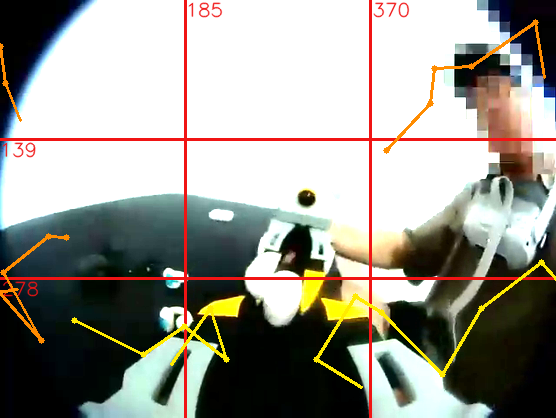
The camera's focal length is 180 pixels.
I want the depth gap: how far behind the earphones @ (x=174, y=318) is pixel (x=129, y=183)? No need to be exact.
By about 391mm.

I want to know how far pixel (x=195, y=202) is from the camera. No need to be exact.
It's roughly 601mm from the lens.

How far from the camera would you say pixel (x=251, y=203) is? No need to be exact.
752mm.

